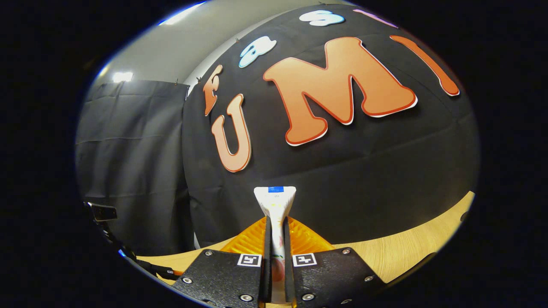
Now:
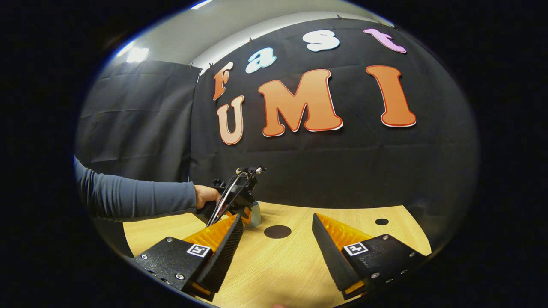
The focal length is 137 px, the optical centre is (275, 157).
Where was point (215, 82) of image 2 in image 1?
[205, 94]
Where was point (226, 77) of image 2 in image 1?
[216, 83]
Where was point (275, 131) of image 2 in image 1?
[310, 132]
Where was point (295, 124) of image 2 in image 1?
[346, 110]
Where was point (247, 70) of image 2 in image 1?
[241, 65]
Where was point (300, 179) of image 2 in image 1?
[371, 208]
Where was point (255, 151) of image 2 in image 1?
[278, 176]
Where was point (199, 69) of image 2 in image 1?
[186, 86]
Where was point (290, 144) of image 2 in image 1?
[344, 150]
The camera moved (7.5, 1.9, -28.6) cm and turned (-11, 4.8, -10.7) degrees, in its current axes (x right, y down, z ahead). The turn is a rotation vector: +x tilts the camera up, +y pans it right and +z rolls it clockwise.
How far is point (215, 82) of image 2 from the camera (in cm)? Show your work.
Same point in image 1: (205, 94)
Lens distortion: too large to triangulate
Estimated depth ≈ 83.2 cm
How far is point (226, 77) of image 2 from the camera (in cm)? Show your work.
Same point in image 1: (216, 83)
Lens distortion: too large to triangulate
Estimated depth ≈ 74.9 cm
